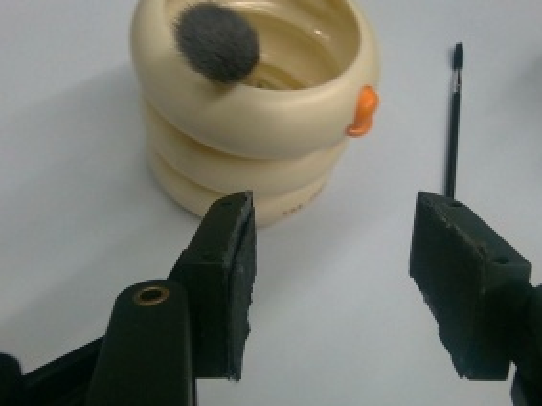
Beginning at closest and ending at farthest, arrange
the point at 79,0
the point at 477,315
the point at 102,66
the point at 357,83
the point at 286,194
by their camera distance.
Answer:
the point at 477,315, the point at 357,83, the point at 286,194, the point at 102,66, the point at 79,0

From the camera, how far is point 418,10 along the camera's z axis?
34.7 centimetres

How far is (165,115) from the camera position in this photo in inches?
6.25

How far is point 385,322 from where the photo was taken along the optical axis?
217mm

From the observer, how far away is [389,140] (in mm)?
275

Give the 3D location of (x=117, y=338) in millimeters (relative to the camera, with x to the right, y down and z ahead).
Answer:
(-22, 19, 61)

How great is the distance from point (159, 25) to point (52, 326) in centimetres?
13.7

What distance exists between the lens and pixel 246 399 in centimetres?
19.0

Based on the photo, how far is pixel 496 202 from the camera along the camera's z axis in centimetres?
26.8

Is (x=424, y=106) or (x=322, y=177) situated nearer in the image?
(x=322, y=177)

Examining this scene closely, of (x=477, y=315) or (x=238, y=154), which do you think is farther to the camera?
(x=238, y=154)

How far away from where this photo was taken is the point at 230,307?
7.5cm

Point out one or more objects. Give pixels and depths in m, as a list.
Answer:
- fluffy brush (217,43): 0.116 m

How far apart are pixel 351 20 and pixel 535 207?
193 mm

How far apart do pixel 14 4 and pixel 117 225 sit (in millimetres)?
170

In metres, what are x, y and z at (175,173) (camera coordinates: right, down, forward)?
(-0.045, -0.014, 0.199)

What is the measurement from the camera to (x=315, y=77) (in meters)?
0.224

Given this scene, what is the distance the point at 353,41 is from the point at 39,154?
6.78 inches
